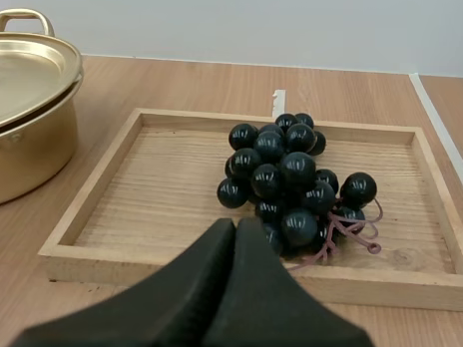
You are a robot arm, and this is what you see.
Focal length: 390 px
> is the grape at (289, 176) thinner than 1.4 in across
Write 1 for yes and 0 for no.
1
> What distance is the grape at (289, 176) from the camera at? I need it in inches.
8.9 in
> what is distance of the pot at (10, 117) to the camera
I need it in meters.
0.243 m
